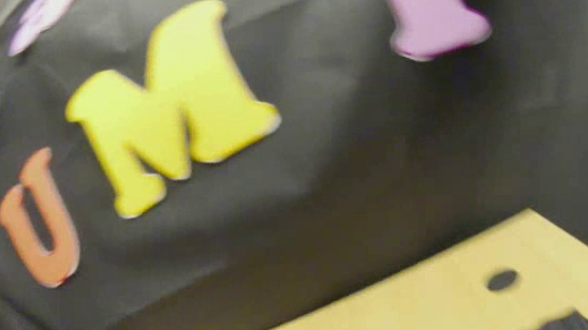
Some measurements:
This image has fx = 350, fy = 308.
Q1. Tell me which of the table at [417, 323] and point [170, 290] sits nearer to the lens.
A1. table at [417, 323]

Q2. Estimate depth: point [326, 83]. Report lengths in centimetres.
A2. 50.4

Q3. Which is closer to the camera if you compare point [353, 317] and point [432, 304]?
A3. point [432, 304]

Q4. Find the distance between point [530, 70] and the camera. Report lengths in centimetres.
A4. 48.1

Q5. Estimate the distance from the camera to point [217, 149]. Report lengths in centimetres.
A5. 54.7

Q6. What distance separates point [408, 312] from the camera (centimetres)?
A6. 44.7

